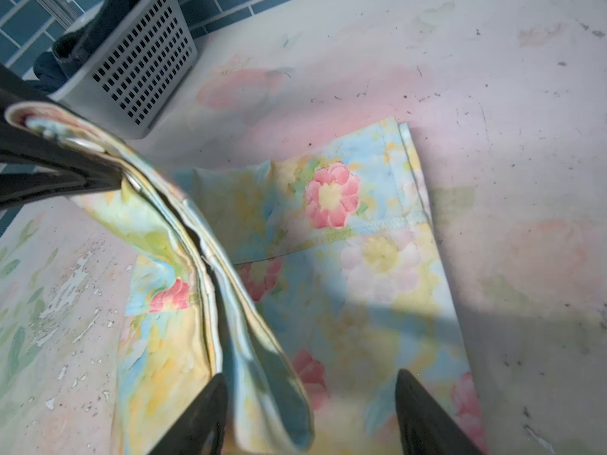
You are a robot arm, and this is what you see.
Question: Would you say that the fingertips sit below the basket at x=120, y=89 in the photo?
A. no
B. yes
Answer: B. yes

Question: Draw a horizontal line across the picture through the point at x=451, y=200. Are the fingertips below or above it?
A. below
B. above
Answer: A. below

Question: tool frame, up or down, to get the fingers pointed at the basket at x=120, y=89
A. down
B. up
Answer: B. up

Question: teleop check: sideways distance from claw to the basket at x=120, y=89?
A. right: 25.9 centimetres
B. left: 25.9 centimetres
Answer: B. left: 25.9 centimetres

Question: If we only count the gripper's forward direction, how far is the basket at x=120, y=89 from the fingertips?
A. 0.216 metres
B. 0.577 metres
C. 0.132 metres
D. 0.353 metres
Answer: D. 0.353 metres

